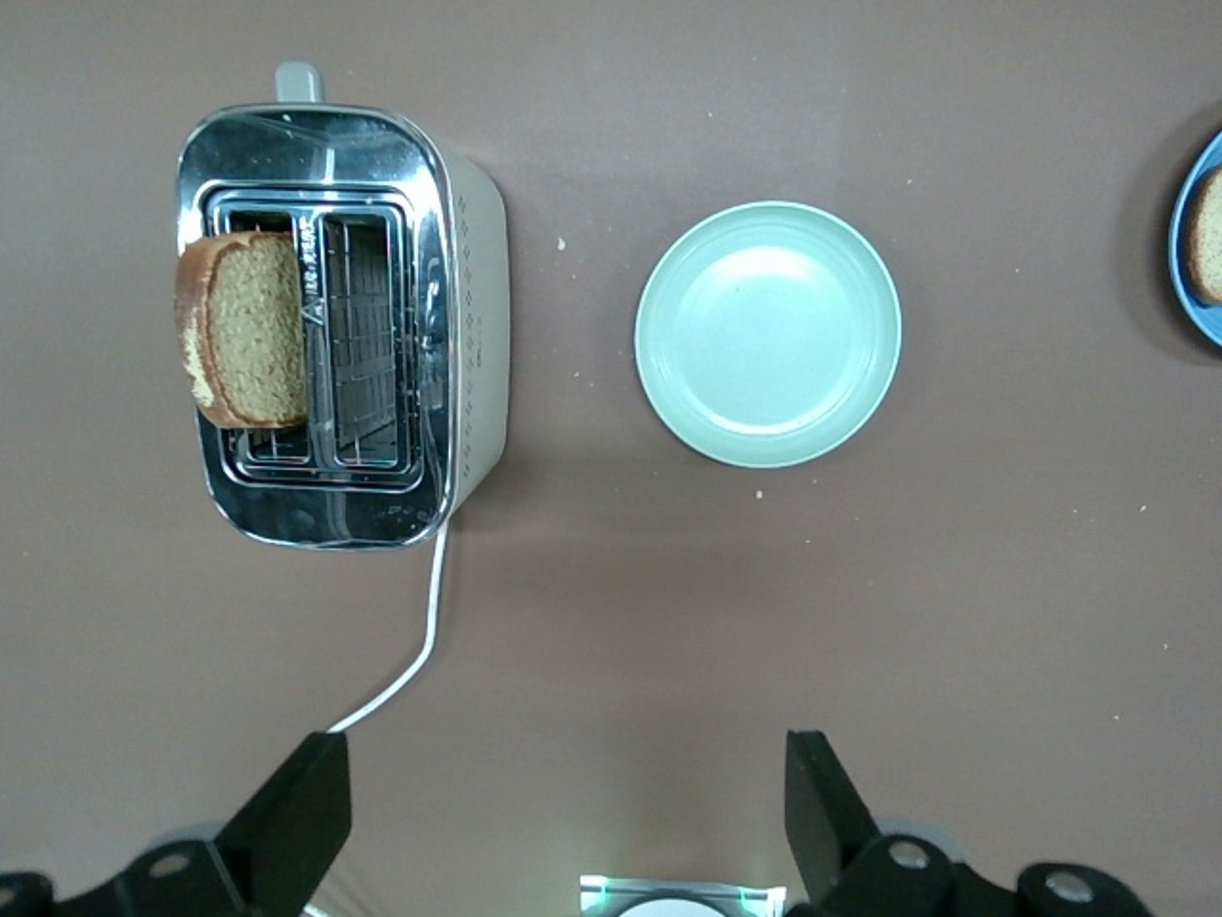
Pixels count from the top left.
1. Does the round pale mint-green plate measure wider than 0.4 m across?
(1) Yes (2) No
(2)
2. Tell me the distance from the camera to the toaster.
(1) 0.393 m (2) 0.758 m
(1)
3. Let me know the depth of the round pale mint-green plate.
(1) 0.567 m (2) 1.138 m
(1)
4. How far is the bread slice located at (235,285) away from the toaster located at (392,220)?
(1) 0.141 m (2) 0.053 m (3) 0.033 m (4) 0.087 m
(4)
